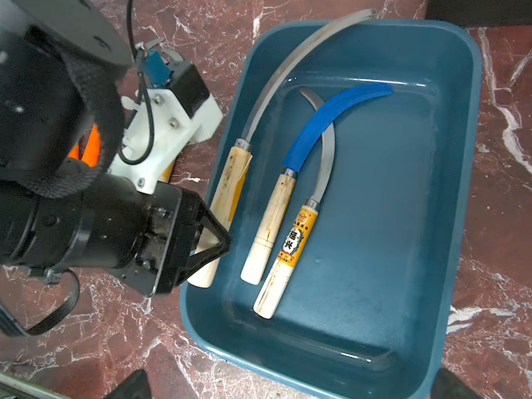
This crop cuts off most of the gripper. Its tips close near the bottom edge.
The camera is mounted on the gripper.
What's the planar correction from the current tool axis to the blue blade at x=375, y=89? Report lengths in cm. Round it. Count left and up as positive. [-11, 7]
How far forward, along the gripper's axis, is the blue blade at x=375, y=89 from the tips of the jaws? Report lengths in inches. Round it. 13
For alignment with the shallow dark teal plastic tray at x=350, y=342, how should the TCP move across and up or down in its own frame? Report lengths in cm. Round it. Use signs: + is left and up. [-7, -16]
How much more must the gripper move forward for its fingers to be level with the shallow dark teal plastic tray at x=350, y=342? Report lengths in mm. 159
